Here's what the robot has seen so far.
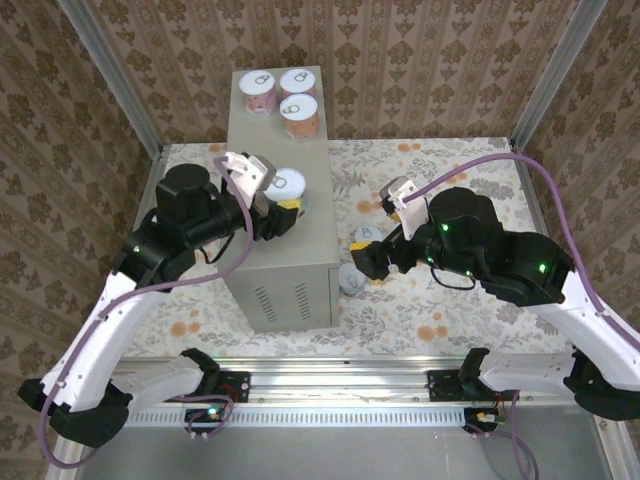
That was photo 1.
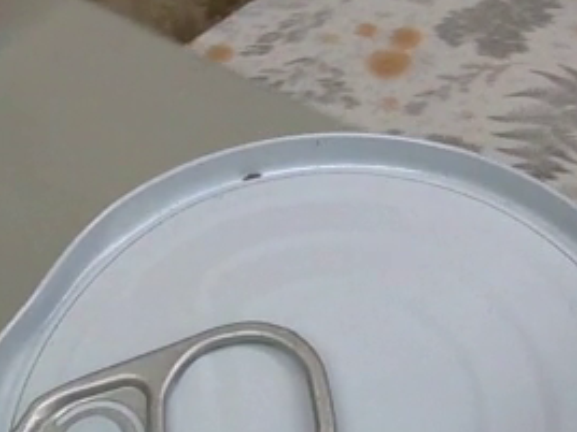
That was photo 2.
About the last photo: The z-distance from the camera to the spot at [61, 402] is 8 cm.
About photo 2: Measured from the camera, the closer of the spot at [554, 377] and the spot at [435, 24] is the spot at [554, 377].
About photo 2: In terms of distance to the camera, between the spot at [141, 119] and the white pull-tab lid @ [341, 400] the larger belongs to the spot at [141, 119].
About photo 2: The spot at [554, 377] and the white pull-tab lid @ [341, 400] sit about 2 cm from each other.
